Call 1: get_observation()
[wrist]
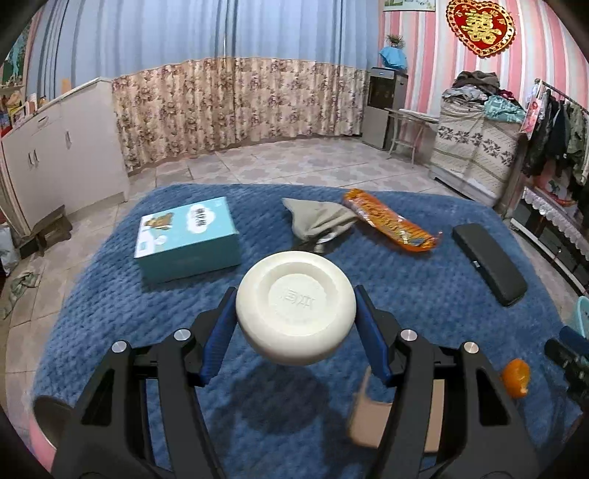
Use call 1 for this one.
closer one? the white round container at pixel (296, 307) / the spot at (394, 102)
the white round container at pixel (296, 307)

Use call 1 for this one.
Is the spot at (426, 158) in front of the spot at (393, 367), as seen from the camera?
no

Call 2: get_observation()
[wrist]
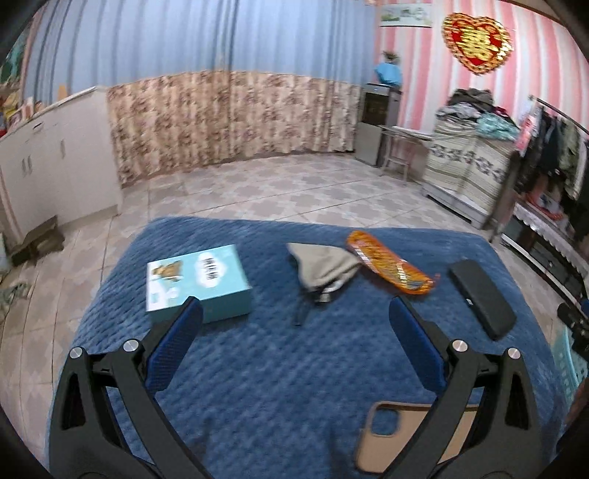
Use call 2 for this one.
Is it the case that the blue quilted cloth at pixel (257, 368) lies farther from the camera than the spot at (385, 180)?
no

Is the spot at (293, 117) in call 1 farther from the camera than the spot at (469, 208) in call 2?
yes

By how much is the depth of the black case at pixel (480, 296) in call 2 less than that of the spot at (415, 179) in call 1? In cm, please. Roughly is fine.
158 cm

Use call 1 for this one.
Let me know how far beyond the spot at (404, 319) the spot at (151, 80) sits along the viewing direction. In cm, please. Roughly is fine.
approx. 115 cm

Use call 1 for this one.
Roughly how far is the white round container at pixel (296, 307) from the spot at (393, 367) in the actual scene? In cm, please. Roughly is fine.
approx. 5 cm

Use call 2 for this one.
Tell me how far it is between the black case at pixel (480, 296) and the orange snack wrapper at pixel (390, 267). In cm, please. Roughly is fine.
approx. 17 cm

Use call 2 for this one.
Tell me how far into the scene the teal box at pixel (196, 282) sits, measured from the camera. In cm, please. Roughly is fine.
approx. 21 cm

